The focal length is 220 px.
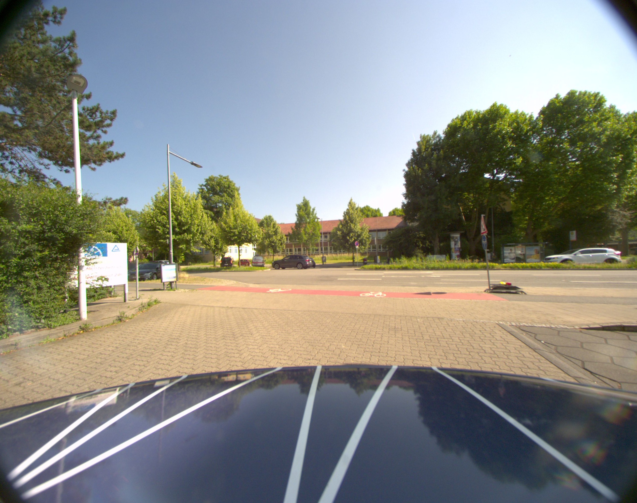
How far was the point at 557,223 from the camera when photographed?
29.5 m

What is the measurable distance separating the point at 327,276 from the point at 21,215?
1519cm

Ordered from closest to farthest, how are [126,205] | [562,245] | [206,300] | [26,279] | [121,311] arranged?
[26,279], [121,311], [206,300], [126,205], [562,245]

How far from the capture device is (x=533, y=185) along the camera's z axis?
2693cm

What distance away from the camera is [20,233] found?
4067 mm

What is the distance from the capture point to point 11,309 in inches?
165

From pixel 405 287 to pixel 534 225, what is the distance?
111 feet

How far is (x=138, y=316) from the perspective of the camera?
6.33 meters

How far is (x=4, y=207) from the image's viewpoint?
3.81 m

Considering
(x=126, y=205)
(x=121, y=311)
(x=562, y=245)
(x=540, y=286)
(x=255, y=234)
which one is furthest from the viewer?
(x=562, y=245)

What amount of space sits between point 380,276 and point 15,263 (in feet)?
53.1

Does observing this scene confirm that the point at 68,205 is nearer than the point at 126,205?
Yes

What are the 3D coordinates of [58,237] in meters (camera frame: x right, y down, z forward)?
(-5.23, -0.34, 4.48)

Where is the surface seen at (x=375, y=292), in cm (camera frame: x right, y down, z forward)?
(249, 173, 995)

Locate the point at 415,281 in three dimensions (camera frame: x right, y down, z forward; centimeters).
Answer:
(598, 168, 1391)

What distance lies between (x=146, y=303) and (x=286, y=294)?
5.09 meters

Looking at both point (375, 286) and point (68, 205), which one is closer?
point (68, 205)

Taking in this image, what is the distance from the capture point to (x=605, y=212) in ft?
92.5

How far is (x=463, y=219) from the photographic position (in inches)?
1431

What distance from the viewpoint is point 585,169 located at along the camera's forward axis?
25.0 m

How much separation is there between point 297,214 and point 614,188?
4609cm

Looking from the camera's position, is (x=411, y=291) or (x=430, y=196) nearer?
(x=411, y=291)

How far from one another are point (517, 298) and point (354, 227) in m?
20.9
